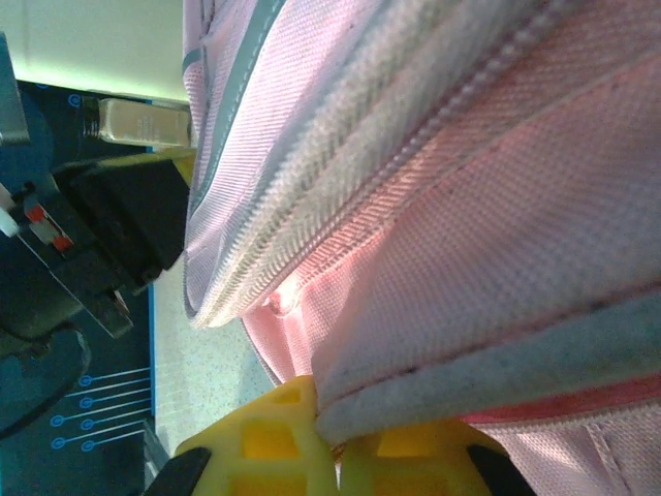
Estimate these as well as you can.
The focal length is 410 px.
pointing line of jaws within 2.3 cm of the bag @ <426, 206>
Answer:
No
